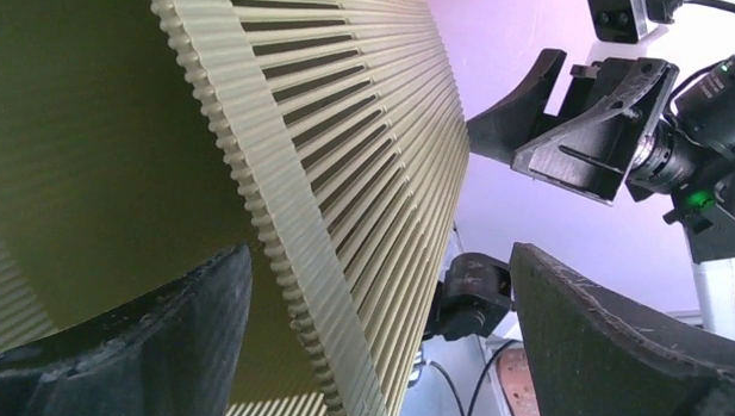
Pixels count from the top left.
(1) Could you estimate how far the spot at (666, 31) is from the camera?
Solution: Around 0.363 m.
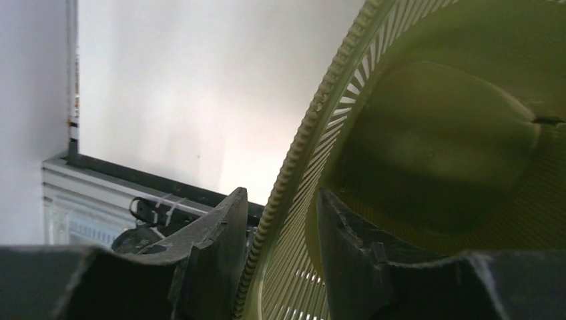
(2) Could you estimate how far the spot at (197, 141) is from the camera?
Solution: Around 0.441 m.
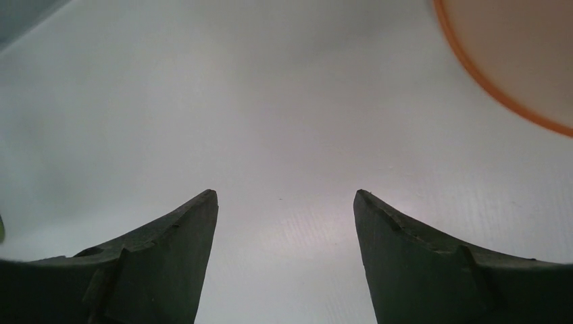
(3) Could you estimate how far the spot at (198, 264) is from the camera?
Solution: Around 0.116 m.
